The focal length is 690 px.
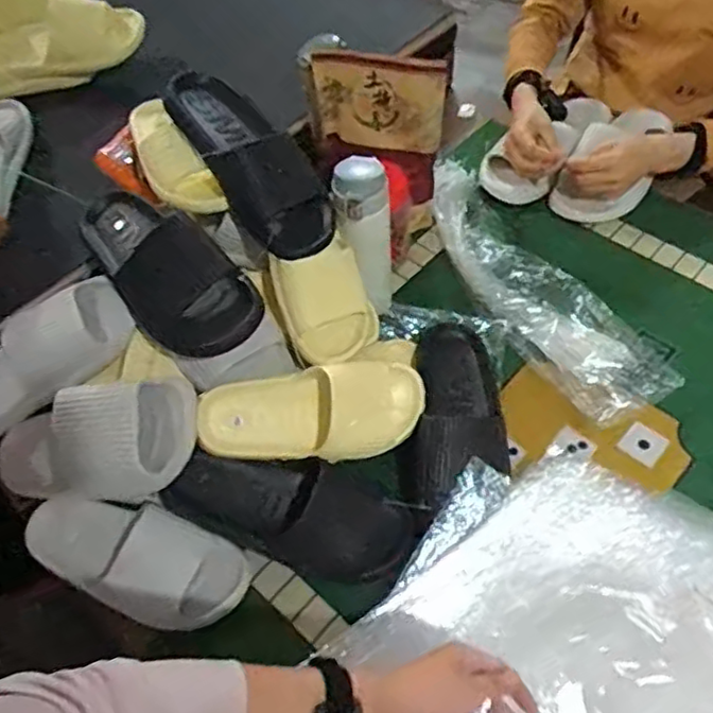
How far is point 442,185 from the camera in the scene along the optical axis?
957mm

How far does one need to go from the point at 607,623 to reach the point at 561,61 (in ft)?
3.10

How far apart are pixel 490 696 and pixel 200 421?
36.2 centimetres

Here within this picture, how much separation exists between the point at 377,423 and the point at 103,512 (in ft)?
0.99

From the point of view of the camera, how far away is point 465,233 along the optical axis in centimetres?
93.2

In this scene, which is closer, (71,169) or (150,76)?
(71,169)

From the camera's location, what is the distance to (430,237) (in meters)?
0.98

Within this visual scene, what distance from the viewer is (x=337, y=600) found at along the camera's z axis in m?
0.71

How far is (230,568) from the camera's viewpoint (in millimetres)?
704

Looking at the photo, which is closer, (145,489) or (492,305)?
(145,489)

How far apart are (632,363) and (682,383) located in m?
0.06

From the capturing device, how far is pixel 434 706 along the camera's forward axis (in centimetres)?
52.8

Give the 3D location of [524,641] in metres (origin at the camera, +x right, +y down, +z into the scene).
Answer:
(0.156, 0.264, 0.643)

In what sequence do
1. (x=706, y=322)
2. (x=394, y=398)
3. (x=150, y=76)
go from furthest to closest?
(x=150, y=76)
(x=706, y=322)
(x=394, y=398)

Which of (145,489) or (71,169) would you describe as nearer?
(145,489)

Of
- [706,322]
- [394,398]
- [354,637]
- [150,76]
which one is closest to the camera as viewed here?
[354,637]

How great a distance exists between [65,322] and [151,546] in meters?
0.25

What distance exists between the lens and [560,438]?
0.79m

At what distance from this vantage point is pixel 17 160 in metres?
0.89

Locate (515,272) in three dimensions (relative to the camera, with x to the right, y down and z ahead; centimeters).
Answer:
(20.8, -11.0, 90.6)

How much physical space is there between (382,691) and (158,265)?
43.4 cm

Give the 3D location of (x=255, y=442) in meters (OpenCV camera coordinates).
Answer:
(-0.104, 0.089, 0.712)

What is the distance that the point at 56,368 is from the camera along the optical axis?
2.434ft
